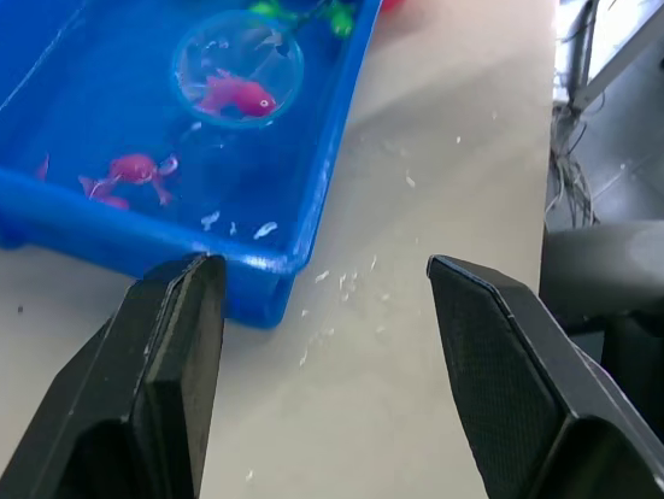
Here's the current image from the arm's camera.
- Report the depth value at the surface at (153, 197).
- 0.254 m.
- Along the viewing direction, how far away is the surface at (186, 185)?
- 0.263 m.
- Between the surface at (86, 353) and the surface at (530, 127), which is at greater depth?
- The surface at (530, 127).
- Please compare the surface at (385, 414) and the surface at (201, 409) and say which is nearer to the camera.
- The surface at (201, 409).
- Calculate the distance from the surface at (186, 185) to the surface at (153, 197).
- 0.019 m.
